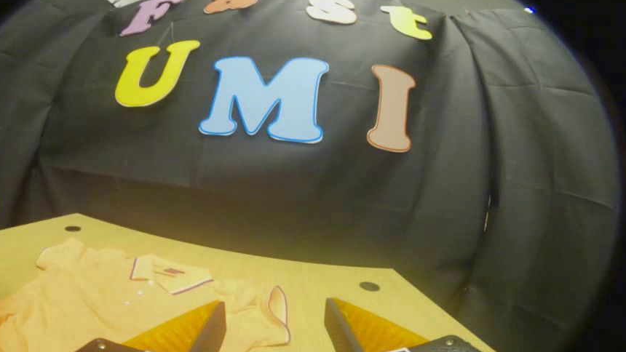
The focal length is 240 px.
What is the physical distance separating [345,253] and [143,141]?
0.72 meters

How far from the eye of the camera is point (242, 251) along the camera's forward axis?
0.59 m

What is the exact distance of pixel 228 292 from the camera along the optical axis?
35.2 centimetres

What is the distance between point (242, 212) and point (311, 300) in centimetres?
32.5

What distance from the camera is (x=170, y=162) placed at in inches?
22.91

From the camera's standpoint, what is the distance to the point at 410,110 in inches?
25.16

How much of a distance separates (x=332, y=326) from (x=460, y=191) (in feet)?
2.25

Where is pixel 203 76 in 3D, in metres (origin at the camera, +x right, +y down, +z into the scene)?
(-0.328, -0.372, 0.621)

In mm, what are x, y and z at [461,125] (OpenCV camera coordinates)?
(495, -201, 641)

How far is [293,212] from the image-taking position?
0.61m

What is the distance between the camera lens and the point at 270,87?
62.8cm

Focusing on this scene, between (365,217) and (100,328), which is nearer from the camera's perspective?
(100,328)

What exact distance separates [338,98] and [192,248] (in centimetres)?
62.1

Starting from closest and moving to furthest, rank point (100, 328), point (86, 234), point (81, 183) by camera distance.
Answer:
point (100, 328), point (86, 234), point (81, 183)

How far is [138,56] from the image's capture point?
594mm

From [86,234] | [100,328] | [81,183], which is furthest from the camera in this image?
[81,183]

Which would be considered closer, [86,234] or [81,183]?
[86,234]

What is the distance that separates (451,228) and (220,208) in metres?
0.70

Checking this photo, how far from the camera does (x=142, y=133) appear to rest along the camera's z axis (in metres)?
0.58

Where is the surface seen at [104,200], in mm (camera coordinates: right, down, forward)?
(-681, 69, 536)

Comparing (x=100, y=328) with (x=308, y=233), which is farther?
(x=308, y=233)

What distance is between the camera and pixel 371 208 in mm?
624

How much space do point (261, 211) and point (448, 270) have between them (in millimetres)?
640
